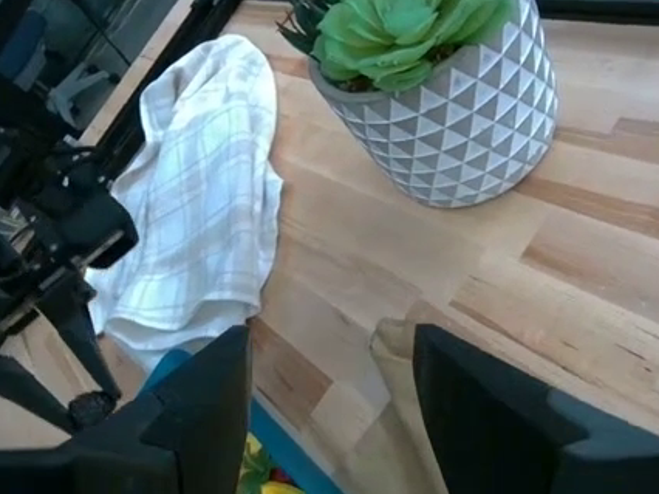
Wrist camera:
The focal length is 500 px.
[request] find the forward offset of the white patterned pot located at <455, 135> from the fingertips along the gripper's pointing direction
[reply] Around 0.199 metres forward.
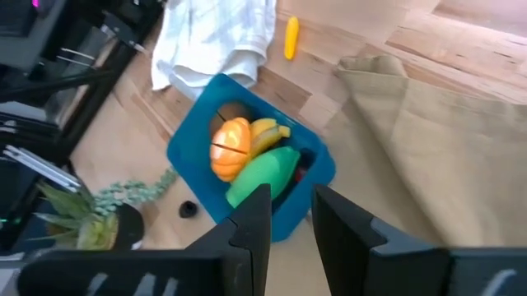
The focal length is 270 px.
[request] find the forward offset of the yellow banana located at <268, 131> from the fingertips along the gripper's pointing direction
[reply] Around 0.197 metres forward.
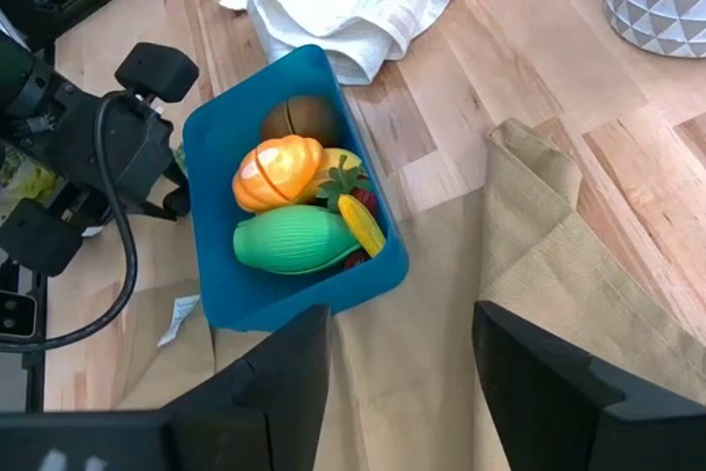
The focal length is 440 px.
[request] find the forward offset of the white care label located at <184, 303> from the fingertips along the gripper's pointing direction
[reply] Around 0.222 metres forward.
